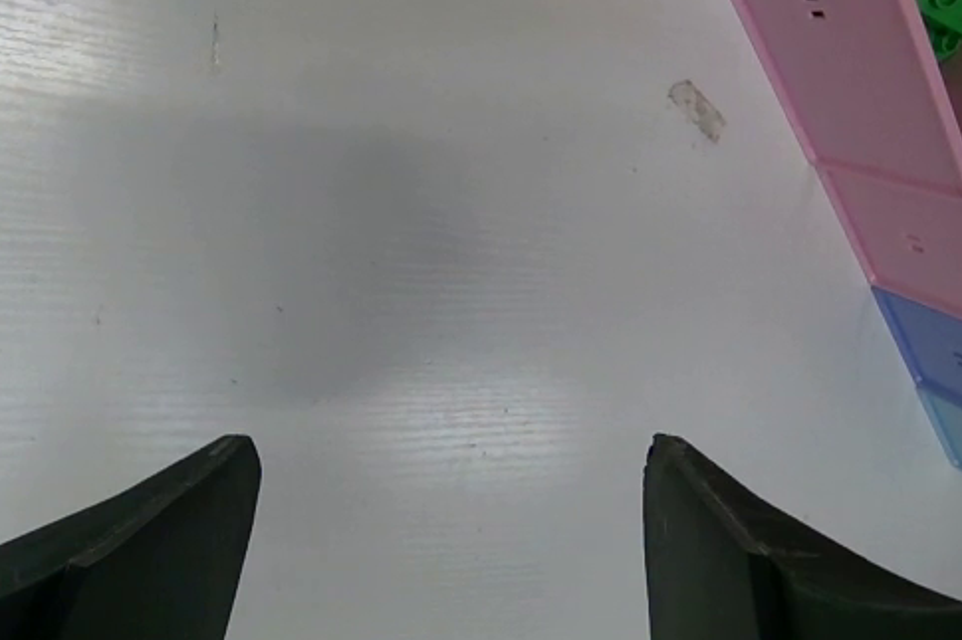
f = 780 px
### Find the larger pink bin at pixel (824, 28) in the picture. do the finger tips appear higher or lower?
The finger tips are lower in the picture.

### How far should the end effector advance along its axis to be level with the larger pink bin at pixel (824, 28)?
Around 16.6 cm to go.

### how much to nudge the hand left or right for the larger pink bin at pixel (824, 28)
Something like 12.5 cm to the right.

